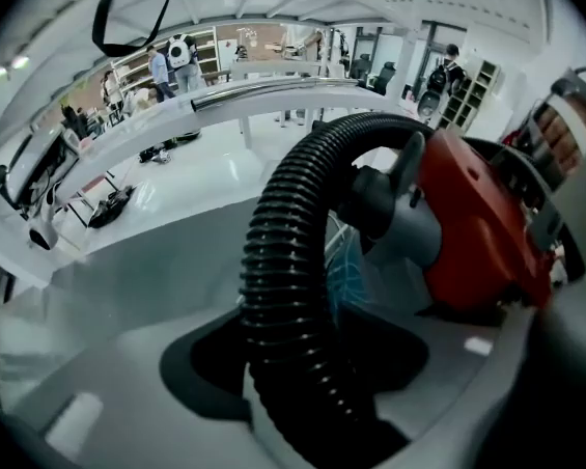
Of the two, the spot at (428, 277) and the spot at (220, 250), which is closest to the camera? The spot at (428, 277)
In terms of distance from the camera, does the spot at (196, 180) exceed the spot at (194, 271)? Yes
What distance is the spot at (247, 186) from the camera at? 798mm
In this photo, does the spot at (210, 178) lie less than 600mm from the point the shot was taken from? No
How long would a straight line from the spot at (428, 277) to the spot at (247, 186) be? 836mm
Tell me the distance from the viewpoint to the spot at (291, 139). 1171mm
